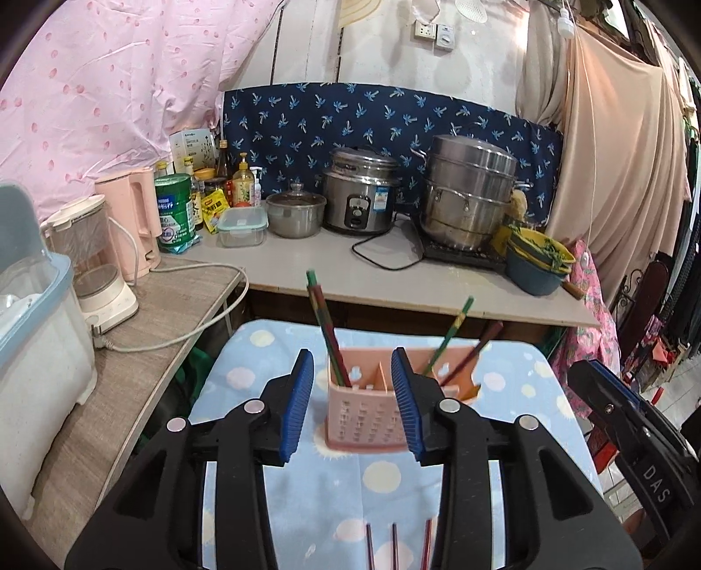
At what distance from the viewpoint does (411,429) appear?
0.255 feet

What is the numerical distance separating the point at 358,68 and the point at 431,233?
769 millimetres

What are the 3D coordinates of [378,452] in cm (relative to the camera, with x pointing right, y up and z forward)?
(3.7, -22.9, 31.7)

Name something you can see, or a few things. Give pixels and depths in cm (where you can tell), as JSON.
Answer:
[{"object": "pink holder", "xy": [373, 421], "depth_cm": 27.8}, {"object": "cloth-covered table", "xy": [246, 395]}]

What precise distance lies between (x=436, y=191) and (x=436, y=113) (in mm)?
414

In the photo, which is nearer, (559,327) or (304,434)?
(304,434)

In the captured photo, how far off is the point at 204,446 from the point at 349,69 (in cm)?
122.7

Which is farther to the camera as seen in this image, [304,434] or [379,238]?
[379,238]

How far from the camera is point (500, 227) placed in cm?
80.8

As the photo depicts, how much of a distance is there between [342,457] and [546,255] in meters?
0.683

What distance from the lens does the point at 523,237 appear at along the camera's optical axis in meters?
0.664

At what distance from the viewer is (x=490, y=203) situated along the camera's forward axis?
0.651 meters

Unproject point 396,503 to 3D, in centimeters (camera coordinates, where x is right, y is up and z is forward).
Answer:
(5.6, -27.3, 25.2)

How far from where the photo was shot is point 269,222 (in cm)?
78.9

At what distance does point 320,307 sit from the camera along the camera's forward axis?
0.871 ft

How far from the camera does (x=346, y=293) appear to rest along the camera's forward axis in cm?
58.5

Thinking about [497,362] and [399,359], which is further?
[497,362]

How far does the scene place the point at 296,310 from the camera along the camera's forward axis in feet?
2.224
